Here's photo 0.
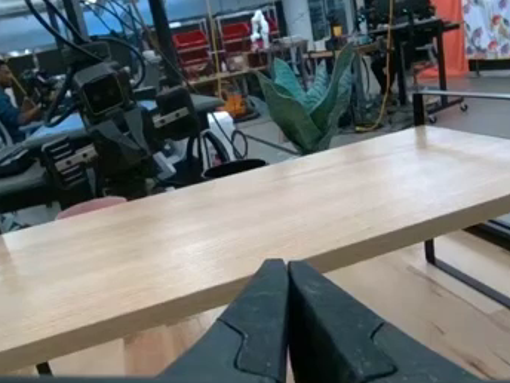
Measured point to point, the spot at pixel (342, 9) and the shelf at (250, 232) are 150.0 inches apart.
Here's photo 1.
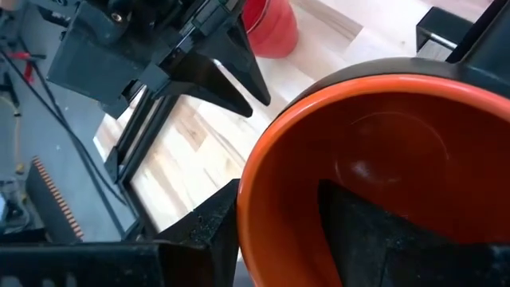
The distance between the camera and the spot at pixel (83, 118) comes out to 97.2 inches.
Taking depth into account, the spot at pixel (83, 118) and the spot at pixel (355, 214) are 116.2 inches apart.
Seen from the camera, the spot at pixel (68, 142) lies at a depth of 103.9 inches.
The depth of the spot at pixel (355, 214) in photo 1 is 2.9 inches.
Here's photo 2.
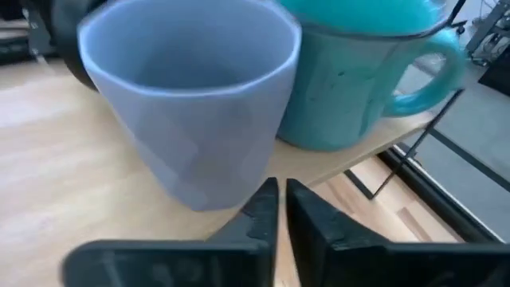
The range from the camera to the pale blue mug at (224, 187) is 5.7 inches.
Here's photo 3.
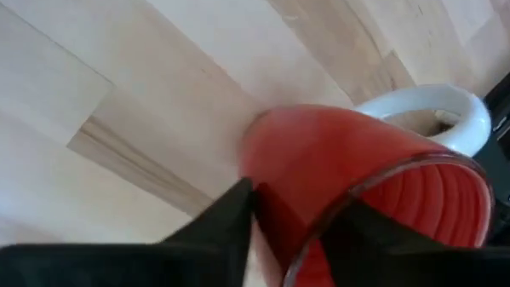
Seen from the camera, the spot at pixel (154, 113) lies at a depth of 6.4 inches.
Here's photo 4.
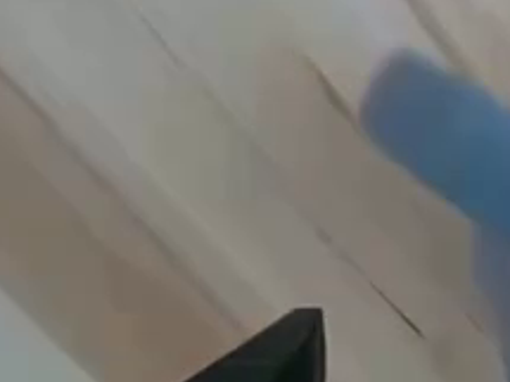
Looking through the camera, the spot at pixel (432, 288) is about 7.4 inches away.
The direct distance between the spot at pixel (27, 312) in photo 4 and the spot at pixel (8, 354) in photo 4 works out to 0.5 inches.
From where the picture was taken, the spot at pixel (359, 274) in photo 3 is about 3.0 inches away.
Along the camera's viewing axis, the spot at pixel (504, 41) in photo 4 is 6.8 inches out.
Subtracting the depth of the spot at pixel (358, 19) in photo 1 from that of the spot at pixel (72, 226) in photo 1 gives 84.0 inches.
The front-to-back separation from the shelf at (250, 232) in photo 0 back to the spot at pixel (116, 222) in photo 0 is 2.7 inches.
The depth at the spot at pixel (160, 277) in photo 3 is 1.7 inches.
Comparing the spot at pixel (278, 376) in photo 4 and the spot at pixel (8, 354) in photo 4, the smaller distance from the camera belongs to the spot at pixel (278, 376) in photo 4.
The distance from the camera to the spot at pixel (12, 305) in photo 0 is 10.5 inches.
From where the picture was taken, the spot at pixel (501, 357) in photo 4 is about 7.6 inches away.
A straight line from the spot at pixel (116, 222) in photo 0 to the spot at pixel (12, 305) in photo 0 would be 4.8 inches long.
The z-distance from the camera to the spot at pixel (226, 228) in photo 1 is 2.8 inches.
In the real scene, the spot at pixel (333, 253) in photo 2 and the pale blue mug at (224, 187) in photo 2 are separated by 3.8 inches, point to point.
